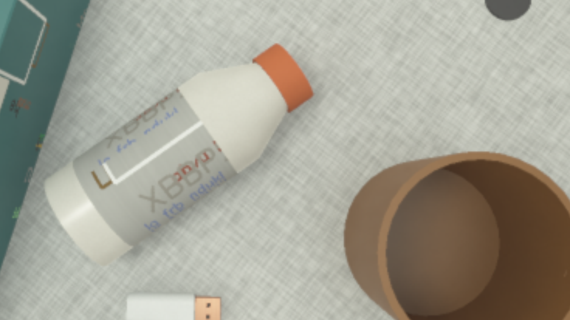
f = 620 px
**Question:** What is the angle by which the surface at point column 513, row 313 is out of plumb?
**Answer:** 0 deg

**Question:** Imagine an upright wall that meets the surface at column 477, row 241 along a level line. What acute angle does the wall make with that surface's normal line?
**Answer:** 0 deg

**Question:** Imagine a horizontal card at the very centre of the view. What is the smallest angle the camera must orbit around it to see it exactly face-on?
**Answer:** 5 deg

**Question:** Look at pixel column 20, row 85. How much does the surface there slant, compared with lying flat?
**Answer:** 90 deg

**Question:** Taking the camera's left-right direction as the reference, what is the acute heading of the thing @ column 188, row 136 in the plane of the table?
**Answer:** 36 deg

